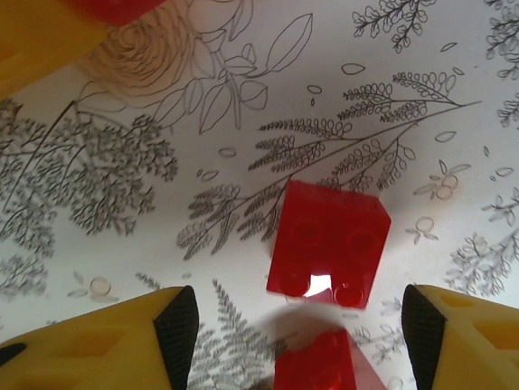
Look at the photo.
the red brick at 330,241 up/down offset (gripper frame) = Up: 9 millimetres.
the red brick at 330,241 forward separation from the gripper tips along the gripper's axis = 14 millimetres.
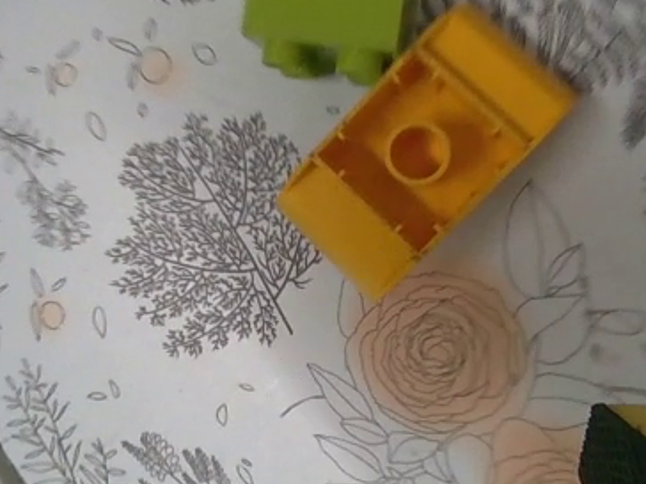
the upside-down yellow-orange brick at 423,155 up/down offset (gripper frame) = Up: 15 millimetres.
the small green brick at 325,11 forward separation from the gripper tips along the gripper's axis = 67 millimetres.
